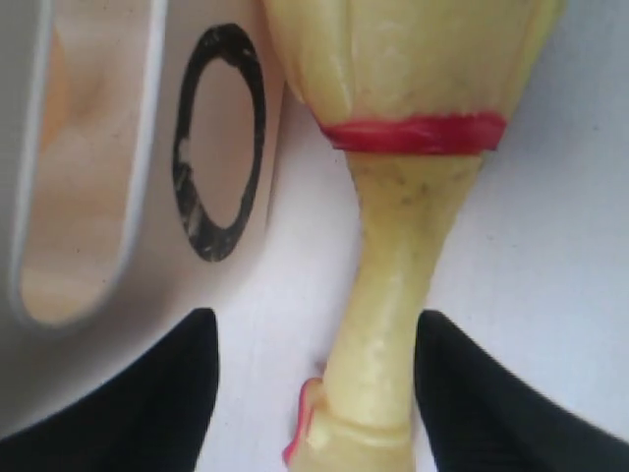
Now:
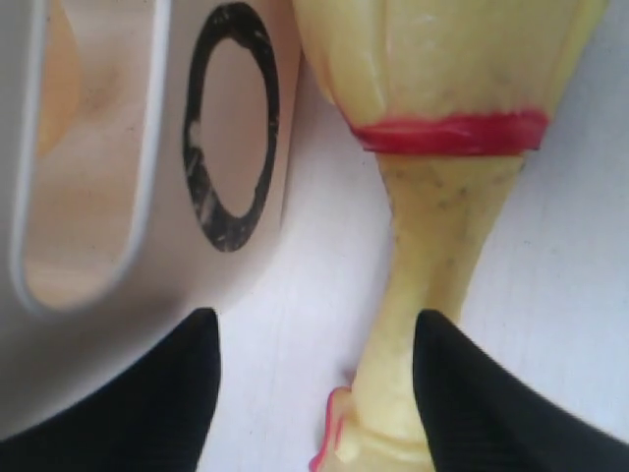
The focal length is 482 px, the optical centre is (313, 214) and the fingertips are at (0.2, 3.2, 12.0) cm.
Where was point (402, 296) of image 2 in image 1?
[368, 288]
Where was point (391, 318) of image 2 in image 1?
[358, 308]
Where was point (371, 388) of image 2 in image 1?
[340, 378]
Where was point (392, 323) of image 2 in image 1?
[359, 313]
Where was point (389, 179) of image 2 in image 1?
[357, 176]
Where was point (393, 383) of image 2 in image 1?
[360, 371]
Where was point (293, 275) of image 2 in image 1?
[274, 276]
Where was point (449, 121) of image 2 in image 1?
[411, 122]
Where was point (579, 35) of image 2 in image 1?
[532, 41]
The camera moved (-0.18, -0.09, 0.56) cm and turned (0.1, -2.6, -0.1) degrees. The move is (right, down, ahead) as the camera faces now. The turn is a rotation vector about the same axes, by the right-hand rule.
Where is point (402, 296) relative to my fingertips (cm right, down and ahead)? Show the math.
Match in image 1: (368, 288)
Lens distortion: small, but the point shifts too little to triangulate reliably
Estimated depth ≈ 13.1 cm
Right of the camera = (x − centre x) × depth / focal length = (402 − 313) × 13.1 / 482 = 2.4 cm
Down from the camera = (y − centre y) × depth / focal length = (296 − 214) × 13.1 / 482 = 2.2 cm
From the fingertips = (right, down, depth) − fingertips = (2.4, 2.2, 13.1) − (0.2, 3.2, 12.0) = (2.2, -1.0, 1.1) cm
Between the fingers? maybe
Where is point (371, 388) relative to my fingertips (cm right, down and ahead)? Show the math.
Match in image 1: (340, 378)
Lens distortion: small
Without the rotation = (340, 378) rotated by (-0.1, 2.6, 0.1) degrees = (362, 380)
Disparity in x = 362 − 371 = -9 px, too small to triangulate
Estimated depth ≈ 13.7 cm
Right of the camera = (x − centre x) × depth / focal length = (371 − 313) × 13.7 / 482 = 1.6 cm
Down from the camera = (y − centre y) × depth / focal length = (388 − 214) × 13.7 / 482 = 4.9 cm
From the fingertips = (right, down, depth) − fingertips = (1.6, 4.9, 13.7) − (0.2, 3.2, 12.0) = (1.4, 1.7, 1.7) cm
Between the fingers? no
